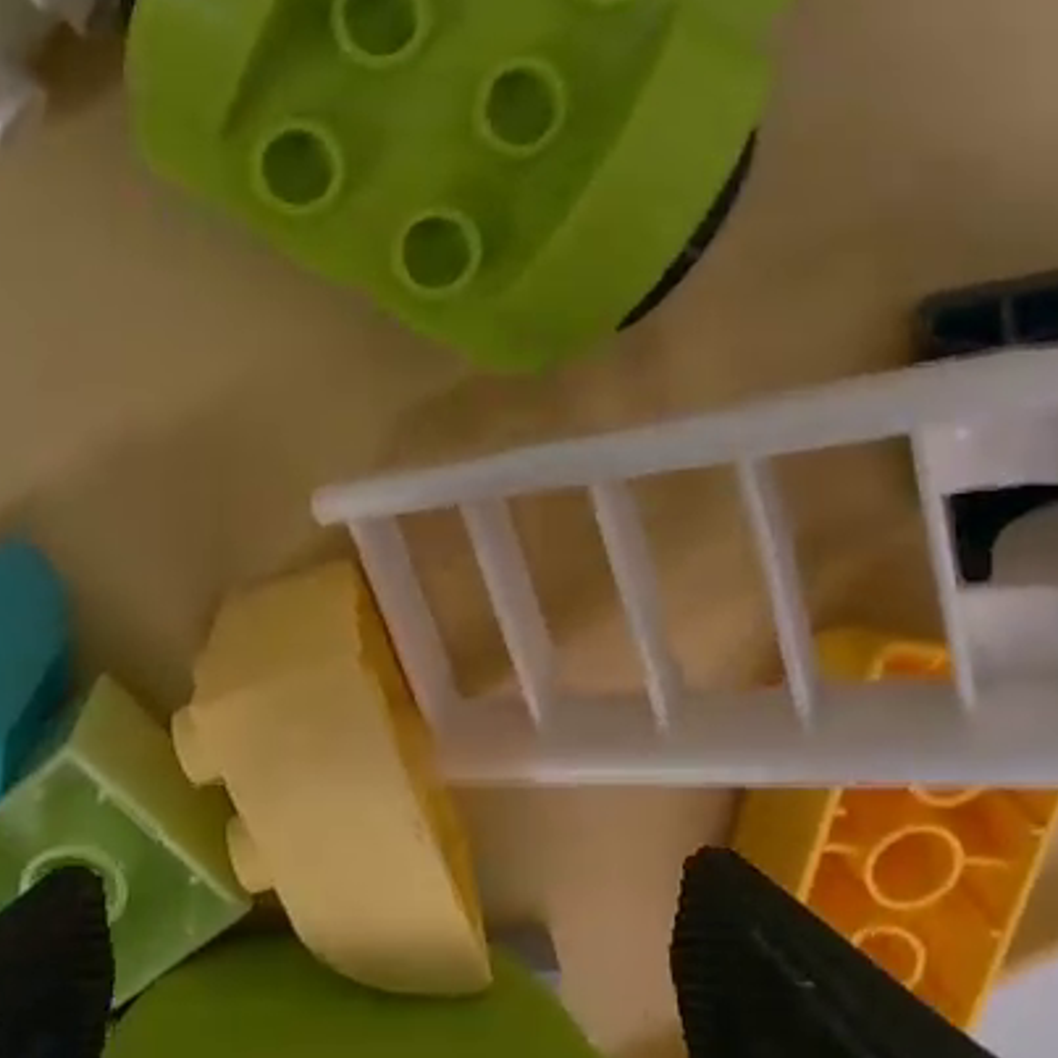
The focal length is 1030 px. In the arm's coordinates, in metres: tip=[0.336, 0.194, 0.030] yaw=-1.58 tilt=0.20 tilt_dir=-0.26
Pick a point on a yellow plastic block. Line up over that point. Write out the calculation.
Yellow plastic block: pixel (300, 718)
Where the gripper would land: (383, 774)
Offset right in the picture ~ -0.010 m
Offset up in the picture ~ 0.007 m
Picture right, in the arm's axes = (cos(yaw), sin(yaw)) = (cos(-1.58), sin(-1.58)) = (-0.009, -1.000)
Picture up, in the arm's axes = (-sin(yaw), cos(yaw)) = (1.000, -0.009)
Move = offset right * picture right + offset up * picture up = -0.010 * (-0.009, -1.000) + 0.007 * (1.000, -0.009) = (0.007, 0.010) m
New position = tip + move = (0.336, 0.194) + (0.007, 0.010) = (0.343, 0.204) m
Length of the move = sqrt(0.007**2 + 0.010**2) = 0.012 m
Lined up before the move (within 0.02 m)? 0.012 < 0.02, so yes
